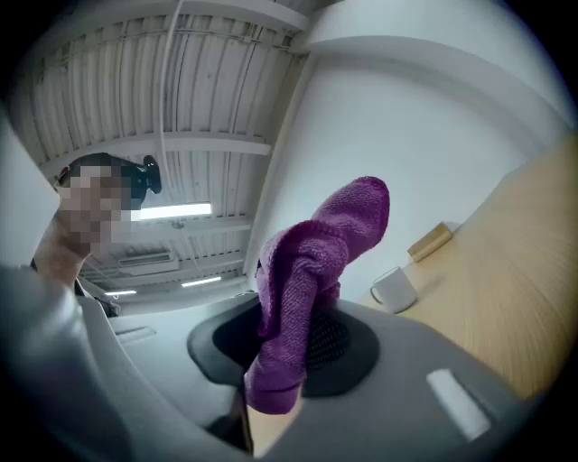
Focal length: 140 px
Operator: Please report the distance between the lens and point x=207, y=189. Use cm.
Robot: around 194.5 cm
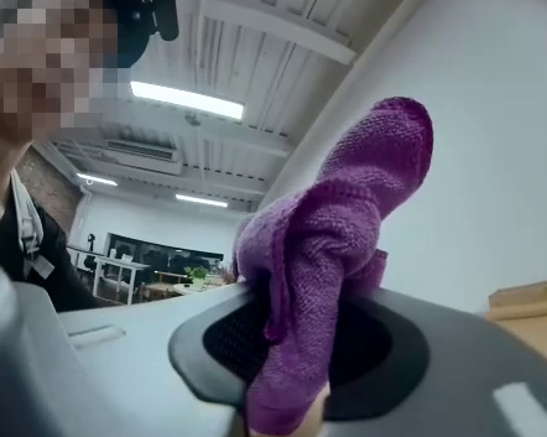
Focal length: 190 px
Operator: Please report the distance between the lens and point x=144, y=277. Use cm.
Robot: around 373.2 cm
